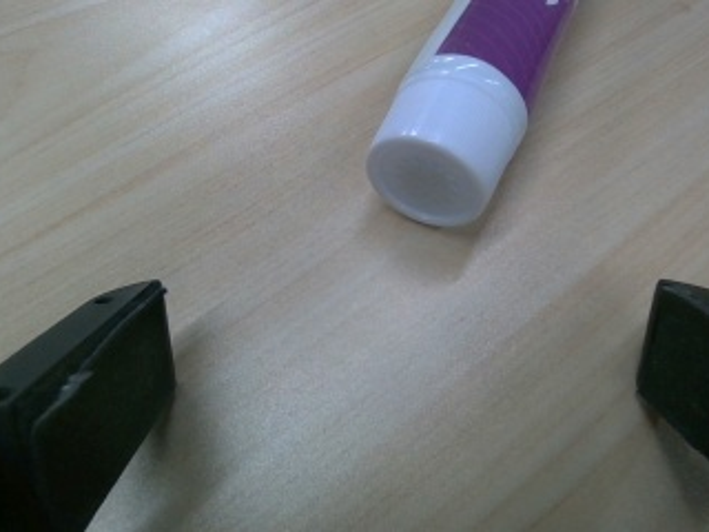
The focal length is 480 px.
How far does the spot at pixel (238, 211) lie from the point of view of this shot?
120mm
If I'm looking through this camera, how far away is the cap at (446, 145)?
93mm
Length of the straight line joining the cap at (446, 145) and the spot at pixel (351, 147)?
40mm
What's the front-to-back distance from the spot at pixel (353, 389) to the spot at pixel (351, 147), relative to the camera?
27mm
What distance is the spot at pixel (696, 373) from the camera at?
74mm
